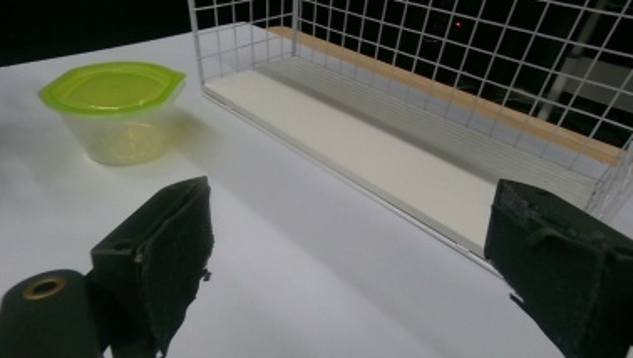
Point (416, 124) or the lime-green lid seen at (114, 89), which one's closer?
the lime-green lid seen at (114, 89)
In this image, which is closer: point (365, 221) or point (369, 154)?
point (365, 221)
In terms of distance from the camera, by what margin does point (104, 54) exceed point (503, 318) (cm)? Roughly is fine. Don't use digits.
twenty-nine centimetres
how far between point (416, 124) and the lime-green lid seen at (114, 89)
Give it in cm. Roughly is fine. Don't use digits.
twenty-nine centimetres
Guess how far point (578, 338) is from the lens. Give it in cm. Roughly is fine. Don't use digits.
seven centimetres
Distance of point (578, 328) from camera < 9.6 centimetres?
yes
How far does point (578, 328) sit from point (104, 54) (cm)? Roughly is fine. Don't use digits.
sixty-one centimetres
